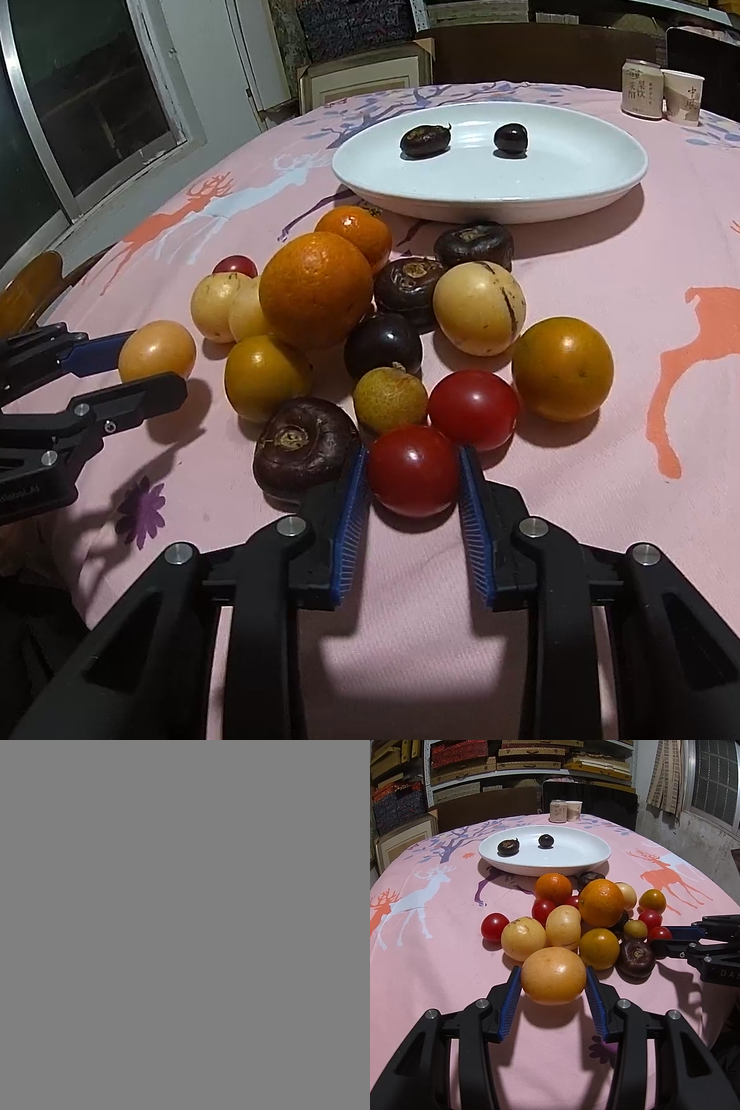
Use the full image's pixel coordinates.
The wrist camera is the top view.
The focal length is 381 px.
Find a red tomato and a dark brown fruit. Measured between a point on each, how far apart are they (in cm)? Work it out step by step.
Red tomato: pixel (413, 470), depth ~ 10.9 cm
Dark brown fruit: pixel (305, 446), depth ~ 12.6 cm
Offset in the image plane ~ 3.7 cm
Depth offset = 12.6 - 10.9 = 1.7 cm
Straight-line distance = sqrt(offset in the image plane**2 + depth offset**2) = sqrt(3.7**2 + 1.7**2) = 4.1 cm
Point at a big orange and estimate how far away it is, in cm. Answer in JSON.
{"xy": [316, 289], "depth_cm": 13.1}
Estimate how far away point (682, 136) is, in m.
0.339
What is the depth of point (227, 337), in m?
0.186
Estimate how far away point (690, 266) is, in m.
0.180
